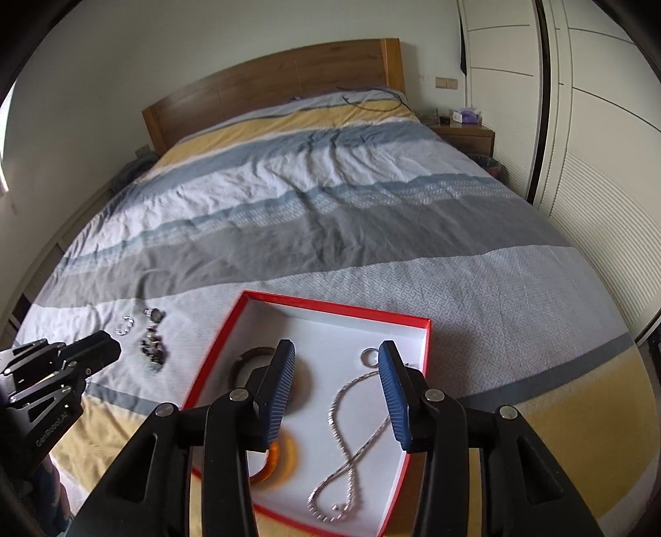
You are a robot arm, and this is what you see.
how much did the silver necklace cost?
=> Can't tell its price from a photo.
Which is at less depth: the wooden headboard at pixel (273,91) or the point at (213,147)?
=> The point at (213,147).
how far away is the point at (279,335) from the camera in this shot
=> Approx. 274 mm.
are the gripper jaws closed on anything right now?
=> No, they're open and empty.
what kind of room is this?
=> It looks like a bedroom, with a big bed and white wardrobe doors.
